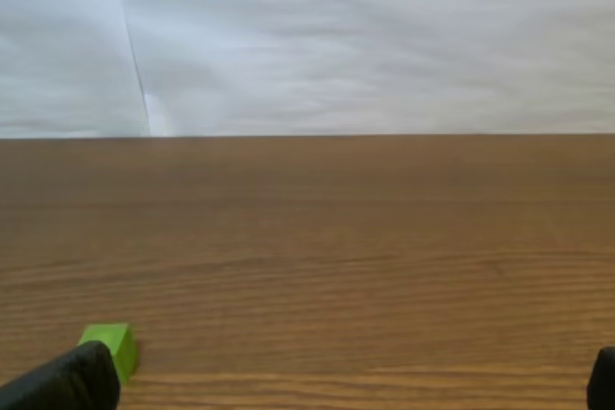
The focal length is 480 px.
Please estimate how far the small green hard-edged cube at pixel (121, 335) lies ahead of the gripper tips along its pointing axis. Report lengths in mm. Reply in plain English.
157 mm in the pointing direction.

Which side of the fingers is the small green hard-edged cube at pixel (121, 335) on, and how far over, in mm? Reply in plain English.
Around 147 mm left.

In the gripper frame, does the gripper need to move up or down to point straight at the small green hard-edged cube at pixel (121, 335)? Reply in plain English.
Move the gripper down.

